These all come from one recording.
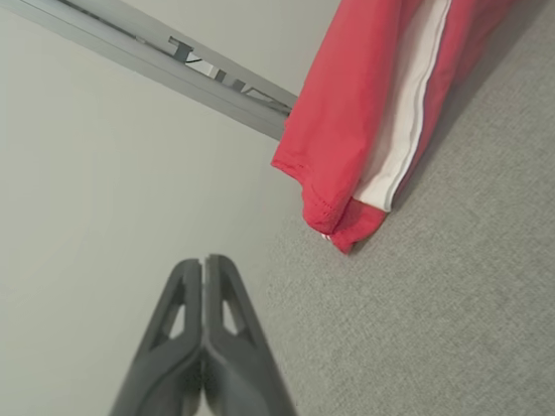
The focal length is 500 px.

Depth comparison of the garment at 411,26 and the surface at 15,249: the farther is the surface at 15,249.
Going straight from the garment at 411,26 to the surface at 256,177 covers 18.9 in.
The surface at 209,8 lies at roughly 25.5 in from the camera.
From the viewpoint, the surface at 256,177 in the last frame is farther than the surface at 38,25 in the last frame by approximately 5.4 in.
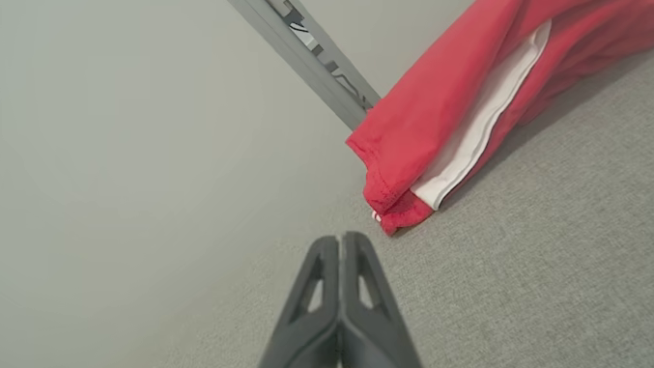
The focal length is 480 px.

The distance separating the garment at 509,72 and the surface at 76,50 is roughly 25.4 in.
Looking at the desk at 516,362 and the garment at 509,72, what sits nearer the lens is the desk.
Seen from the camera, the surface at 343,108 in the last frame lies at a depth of 29.2 in.
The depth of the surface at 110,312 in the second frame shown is 37.0 in.
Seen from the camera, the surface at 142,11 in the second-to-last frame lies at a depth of 25.0 in.
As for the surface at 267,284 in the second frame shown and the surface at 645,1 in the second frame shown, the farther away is the surface at 267,284 in the second frame shown.
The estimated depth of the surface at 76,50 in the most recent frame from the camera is 27.7 in.
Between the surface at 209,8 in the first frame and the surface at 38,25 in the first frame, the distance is 8.8 in.
